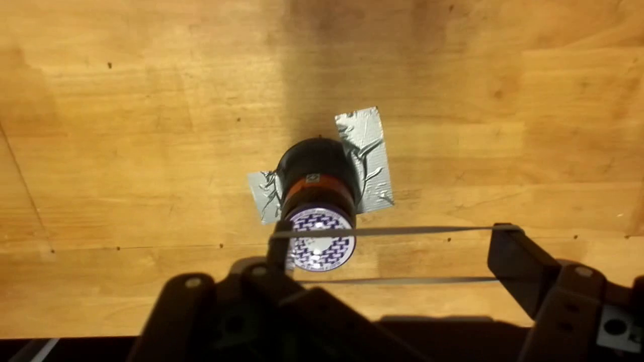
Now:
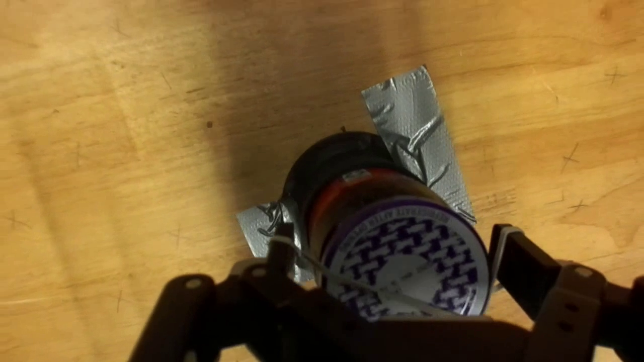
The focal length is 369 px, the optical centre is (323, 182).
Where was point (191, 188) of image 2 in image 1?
[222, 154]
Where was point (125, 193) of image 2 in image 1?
[183, 150]
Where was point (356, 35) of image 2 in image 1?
[337, 82]
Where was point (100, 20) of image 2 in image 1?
[181, 47]
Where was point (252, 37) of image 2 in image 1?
[272, 72]
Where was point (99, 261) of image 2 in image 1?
[163, 186]
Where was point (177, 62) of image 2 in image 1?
[224, 79]
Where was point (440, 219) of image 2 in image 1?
[336, 217]
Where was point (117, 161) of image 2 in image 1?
[181, 131]
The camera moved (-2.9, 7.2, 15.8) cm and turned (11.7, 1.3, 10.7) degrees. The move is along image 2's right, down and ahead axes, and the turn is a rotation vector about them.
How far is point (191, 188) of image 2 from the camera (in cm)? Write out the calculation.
Same point in image 1: (222, 154)
Lens distortion: small
Without the rotation = (222, 154) rotated by (-11.7, -1.3, -10.7) degrees = (215, 250)
Parallax in y = 250 - 188 = 62 px
Pixels from centre = 250 - 182 = 68 px
Depth = (focal length * move down - pixels from centre * move ahead) / parallax = (369 * 7.2 - 68 * 15.8) / 62 = (2656.8 - 1074.4) / 62 = 1582.4 / 62 = 25.5 cm
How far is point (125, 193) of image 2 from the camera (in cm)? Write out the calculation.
Same point in image 1: (183, 150)
Lens distortion: small
Without the rotation = (183, 150) rotated by (-11.7, -1.3, -10.7) degrees = (175, 253)
Parallax in y = 253 - 193 = 60 px
Pixels from centre = 253 - 182 = 71 px
Depth = (focal length * move down - pixels from centre * move ahead) / parallax = (369 * 7.2 - 71 * 15.8) / 60 = (2656.8 - 1121.8) / 60 = 1535 / 60 = 25.6 cm
